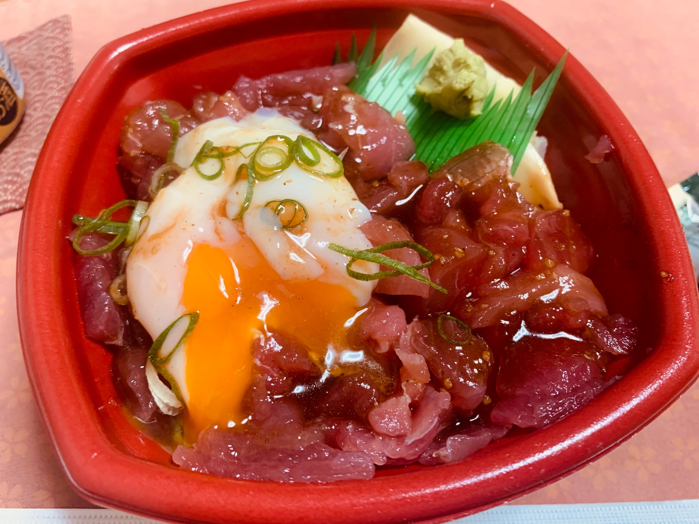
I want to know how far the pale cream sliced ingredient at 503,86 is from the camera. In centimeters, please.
16 centimeters.
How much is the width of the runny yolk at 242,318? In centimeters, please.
Best guess: 4 centimeters.
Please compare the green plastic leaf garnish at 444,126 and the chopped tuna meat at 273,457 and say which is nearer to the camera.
I'd say the chopped tuna meat.
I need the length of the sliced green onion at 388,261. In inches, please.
Around 1 inch, longest side.
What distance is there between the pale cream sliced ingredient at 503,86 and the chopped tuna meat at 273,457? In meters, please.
Around 0.12 meters.
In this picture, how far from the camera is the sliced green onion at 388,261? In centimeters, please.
It's about 12 centimeters away.
